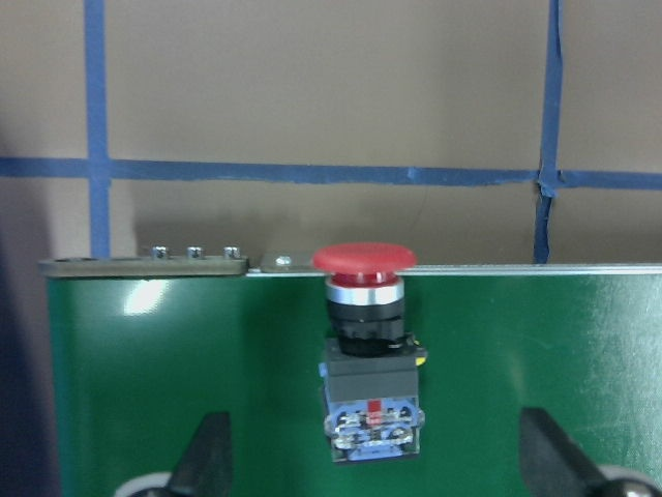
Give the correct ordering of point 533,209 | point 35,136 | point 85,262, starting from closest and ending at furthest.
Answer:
point 85,262
point 35,136
point 533,209

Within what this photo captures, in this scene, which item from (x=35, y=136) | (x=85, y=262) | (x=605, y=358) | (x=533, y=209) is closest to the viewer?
(x=85, y=262)

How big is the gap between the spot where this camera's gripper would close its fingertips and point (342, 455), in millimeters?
27

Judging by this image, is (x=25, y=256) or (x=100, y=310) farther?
(x=25, y=256)

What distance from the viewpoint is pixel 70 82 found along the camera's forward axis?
0.240 metres

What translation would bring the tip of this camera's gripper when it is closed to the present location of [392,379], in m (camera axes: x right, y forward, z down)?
(0.009, 0.012, -0.011)

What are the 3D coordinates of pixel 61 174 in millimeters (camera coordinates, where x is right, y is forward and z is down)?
(-138, 243, -38)

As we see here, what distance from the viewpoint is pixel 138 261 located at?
19.0 cm

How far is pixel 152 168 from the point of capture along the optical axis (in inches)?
9.74

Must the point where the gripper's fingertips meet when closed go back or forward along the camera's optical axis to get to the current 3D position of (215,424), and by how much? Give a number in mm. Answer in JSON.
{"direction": "back", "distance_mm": 24}

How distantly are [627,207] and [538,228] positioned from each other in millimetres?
55

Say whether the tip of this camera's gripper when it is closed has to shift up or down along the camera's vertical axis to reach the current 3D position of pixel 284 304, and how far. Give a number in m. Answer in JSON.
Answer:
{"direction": "up", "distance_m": 0.035}

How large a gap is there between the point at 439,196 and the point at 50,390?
0.233 m

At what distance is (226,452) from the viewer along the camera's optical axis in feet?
0.461

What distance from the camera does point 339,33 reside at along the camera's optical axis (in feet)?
0.820

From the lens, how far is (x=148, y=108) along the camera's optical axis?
244 mm

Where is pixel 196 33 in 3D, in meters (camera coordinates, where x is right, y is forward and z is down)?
(-0.070, 0.243, -0.110)

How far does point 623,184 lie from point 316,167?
0.176 m

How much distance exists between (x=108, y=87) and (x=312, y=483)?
0.213 m

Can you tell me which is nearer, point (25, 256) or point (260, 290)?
point (260, 290)

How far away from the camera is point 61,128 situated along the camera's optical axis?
24.1 centimetres

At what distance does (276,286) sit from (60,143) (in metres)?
0.142

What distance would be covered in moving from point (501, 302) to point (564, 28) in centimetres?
16.6

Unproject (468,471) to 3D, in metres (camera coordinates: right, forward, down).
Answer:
(0.058, 0.208, 0.096)

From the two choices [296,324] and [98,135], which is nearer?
[296,324]

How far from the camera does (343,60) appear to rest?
0.826ft

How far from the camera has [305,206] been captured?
25.7cm
